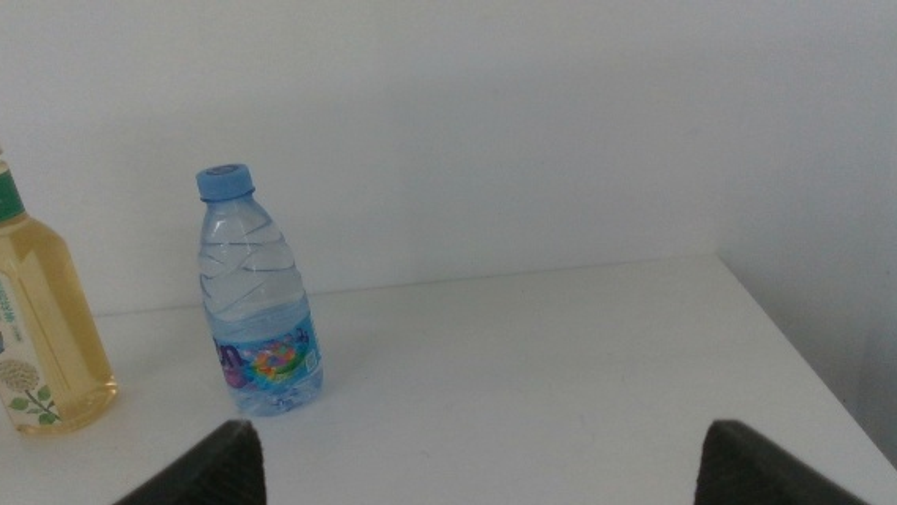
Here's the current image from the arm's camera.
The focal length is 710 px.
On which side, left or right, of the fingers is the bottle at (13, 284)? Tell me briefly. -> With respect to the fingers, the bottle at (13, 284) is located on the left.
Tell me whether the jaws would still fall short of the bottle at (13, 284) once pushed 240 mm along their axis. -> Yep.
